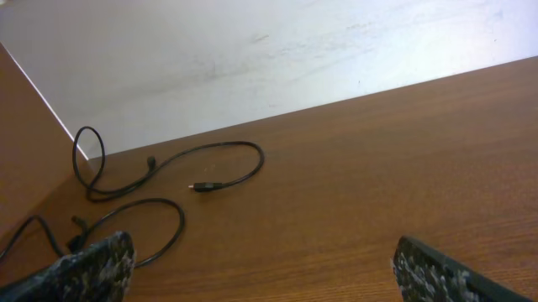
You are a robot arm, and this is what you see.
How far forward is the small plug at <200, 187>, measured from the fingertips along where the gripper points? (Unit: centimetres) Measured along the approach axis, the fingertips are short of the small plug at <200, 187> by 29.0 cm.
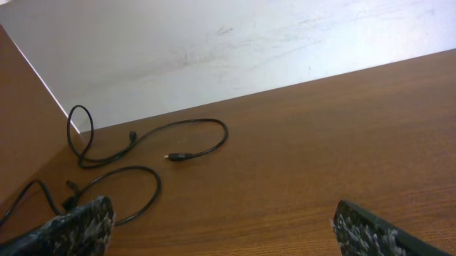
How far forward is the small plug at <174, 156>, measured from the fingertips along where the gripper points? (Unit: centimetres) Measured along the approach axis, the fingertips are short of the small plug at <174, 156> by 29.3 cm.
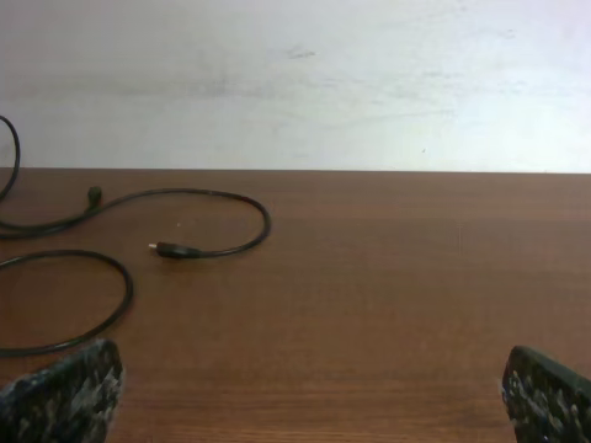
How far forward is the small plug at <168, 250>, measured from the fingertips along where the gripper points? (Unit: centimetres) Measured along the approach axis, the fingertips are short of the small plug at <168, 250> by 28.8 cm.
